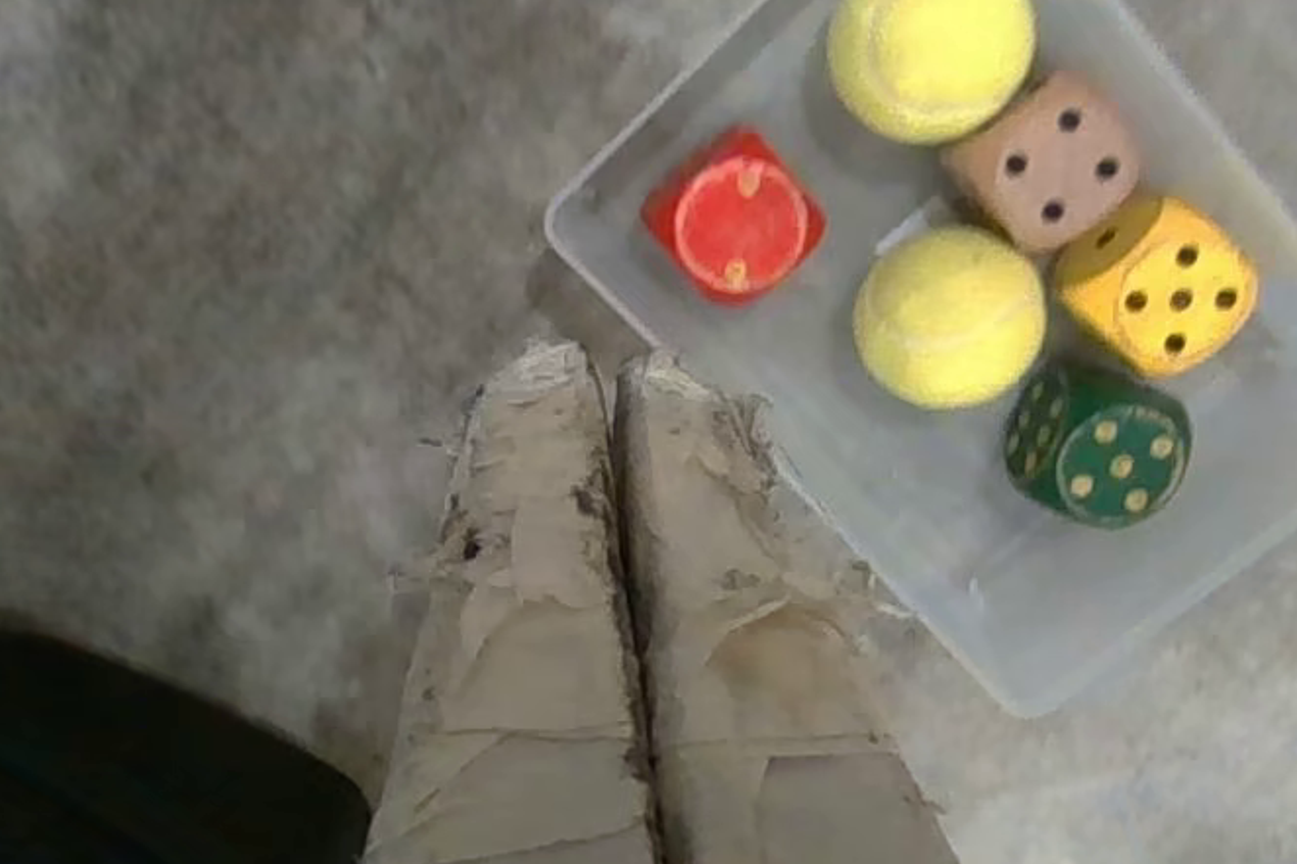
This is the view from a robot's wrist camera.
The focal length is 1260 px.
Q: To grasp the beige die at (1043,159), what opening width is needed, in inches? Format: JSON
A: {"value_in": 2.0}
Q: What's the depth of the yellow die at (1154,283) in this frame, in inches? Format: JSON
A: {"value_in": 16.9}
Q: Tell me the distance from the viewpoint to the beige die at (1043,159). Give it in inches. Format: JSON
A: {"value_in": 16.4}
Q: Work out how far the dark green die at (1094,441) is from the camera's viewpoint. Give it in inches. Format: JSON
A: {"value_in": 17.7}
